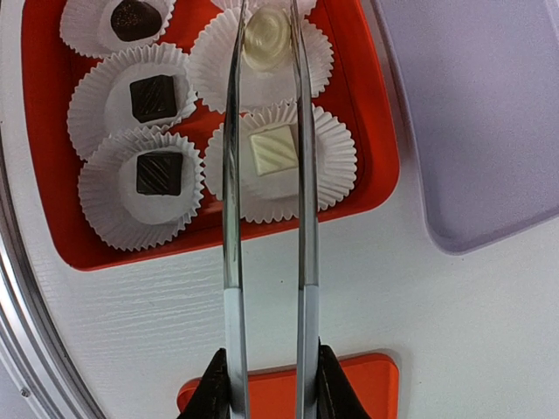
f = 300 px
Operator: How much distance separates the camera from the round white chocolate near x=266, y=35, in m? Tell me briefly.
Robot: Close to 0.140 meters.
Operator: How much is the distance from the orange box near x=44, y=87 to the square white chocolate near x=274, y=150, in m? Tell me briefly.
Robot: It's about 0.149 meters.
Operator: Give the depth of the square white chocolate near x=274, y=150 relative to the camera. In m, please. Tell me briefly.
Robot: 0.168 meters from the camera.
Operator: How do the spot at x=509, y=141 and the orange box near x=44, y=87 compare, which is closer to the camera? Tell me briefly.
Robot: The orange box near x=44, y=87 is closer to the camera.
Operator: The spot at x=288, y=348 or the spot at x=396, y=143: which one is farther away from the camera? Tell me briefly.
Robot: It would be the spot at x=288, y=348.
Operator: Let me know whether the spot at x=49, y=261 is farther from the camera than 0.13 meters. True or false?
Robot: True.
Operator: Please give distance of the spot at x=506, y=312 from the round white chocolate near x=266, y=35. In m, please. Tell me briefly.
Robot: It's about 0.301 meters.
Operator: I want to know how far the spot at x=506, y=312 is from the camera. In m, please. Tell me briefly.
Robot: That's 0.213 meters.
